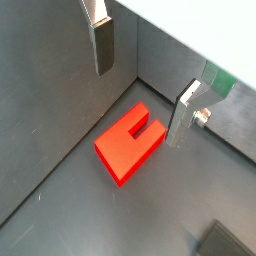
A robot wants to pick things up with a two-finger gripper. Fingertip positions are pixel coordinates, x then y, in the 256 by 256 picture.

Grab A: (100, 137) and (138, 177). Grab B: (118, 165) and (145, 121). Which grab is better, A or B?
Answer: A

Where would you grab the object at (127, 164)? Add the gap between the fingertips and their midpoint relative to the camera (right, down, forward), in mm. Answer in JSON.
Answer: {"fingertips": [[109, 126], [143, 175]], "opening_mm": 87, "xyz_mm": [1, 25, 258]}

